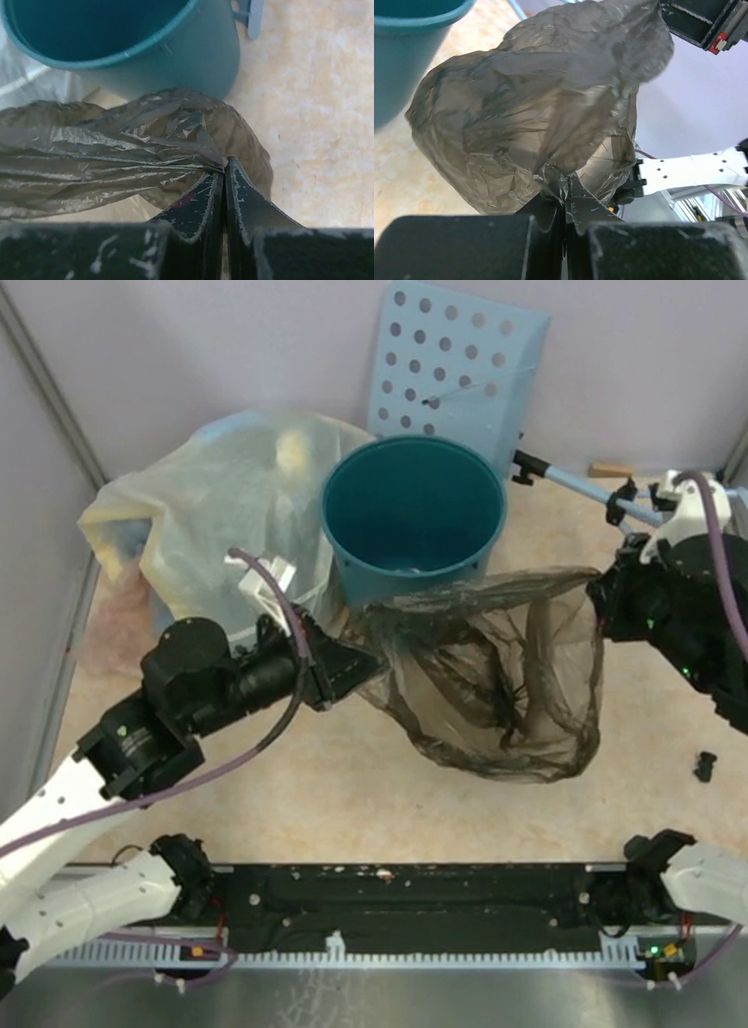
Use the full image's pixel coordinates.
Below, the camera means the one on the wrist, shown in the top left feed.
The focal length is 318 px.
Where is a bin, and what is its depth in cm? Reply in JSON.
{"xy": [135, 28], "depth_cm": 54.5}
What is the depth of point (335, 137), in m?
0.495
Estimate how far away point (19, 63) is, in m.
0.464
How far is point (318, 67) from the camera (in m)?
0.533
